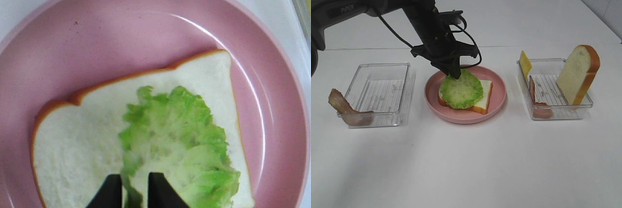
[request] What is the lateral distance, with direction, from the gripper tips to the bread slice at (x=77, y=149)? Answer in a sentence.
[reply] The arm's lateral step to align the jaws with the bread slice at (x=77, y=149) is 3.0 cm left.
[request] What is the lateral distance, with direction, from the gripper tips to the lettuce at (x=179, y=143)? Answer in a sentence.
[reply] The arm's lateral step to align the jaws with the lettuce at (x=179, y=143) is 2.8 cm right.
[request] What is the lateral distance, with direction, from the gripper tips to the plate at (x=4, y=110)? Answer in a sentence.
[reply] The arm's lateral step to align the jaws with the plate at (x=4, y=110) is 7.0 cm left.
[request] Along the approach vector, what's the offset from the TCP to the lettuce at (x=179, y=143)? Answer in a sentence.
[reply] The forward distance from the fingertips along the gripper's pointing direction to the lettuce at (x=179, y=143) is 4.4 cm.
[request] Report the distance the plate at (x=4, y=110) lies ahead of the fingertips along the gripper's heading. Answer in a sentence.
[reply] To be level with the plate at (x=4, y=110), the gripper must still advance 4.6 cm.
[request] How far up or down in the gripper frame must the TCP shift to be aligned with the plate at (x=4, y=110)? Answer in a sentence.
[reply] To line the gripper up with the plate at (x=4, y=110) in its own frame, it must move 2.3 cm up.
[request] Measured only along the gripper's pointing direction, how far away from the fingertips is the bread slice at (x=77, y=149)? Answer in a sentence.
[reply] Depth-wise, along the approach, the bread slice at (x=77, y=149) lies in front of the fingers by 3.5 cm.
